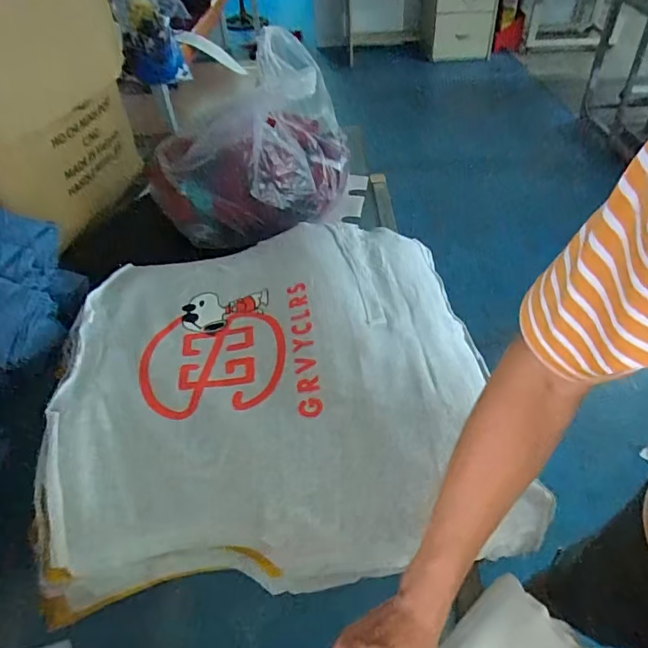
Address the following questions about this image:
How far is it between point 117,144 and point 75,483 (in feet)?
2.964

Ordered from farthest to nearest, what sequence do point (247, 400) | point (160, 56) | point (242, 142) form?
point (160, 56)
point (242, 142)
point (247, 400)

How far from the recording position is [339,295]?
0.849 metres

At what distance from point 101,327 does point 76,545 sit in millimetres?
351

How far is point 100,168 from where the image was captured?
1.209 metres

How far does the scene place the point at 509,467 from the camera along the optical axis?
0.426 m

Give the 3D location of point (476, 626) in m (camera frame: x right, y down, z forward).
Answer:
(0.173, 0.343, 0.554)

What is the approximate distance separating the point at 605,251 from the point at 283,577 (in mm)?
516

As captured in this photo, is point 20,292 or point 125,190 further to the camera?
point 125,190

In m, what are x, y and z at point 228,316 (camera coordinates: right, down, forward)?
(-0.160, -0.012, 0.846)

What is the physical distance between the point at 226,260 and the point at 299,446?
0.445 metres

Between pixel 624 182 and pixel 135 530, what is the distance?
60.9 cm

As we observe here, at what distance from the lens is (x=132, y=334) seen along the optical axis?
82.9 centimetres

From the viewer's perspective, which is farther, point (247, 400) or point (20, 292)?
point (20, 292)

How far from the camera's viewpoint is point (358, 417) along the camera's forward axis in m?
0.687

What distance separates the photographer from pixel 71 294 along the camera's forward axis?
0.933 meters

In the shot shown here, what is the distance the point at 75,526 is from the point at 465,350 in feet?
1.968

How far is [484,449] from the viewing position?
1.404 ft

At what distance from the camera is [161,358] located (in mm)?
788

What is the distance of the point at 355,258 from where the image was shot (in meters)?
0.913

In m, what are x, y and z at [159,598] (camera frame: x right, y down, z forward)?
(-0.204, 0.342, 0.623)

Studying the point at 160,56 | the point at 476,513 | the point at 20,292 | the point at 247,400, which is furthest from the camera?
the point at 160,56

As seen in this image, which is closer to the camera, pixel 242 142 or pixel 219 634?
pixel 219 634
